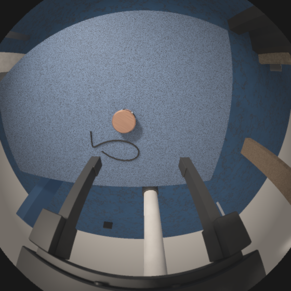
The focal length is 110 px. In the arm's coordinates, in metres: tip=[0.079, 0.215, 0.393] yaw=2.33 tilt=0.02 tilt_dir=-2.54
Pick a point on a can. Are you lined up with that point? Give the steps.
Can: at (124, 121)
Where the gripper would land: (141, 114)
Gap right in the picture ~ -0.061 m
Gap up in the picture ~ -0.016 m
Picture right, in the arm's axes = (cos(yaw), sin(yaw)) = (cos(2.33), sin(2.33)) = (-0.688, 0.725)
Picture up, in the arm's axes = (-sin(yaw), cos(yaw)) = (-0.725, -0.688)
Move = gap right * picture right + gap up * picture up = -0.061 * (-0.688, 0.725) + (-0.016) * (-0.725, -0.688) = (0.054, -0.033) m
Goal = tip + move = (0.079, 0.215) + (0.054, -0.033) = (0.133, 0.182) m
Distance to move = sqrt(0.054**2 + (-0.033)**2) = 0.063 m
Lined up (within 0.02 m)? 0.063 >= 0.02, so no
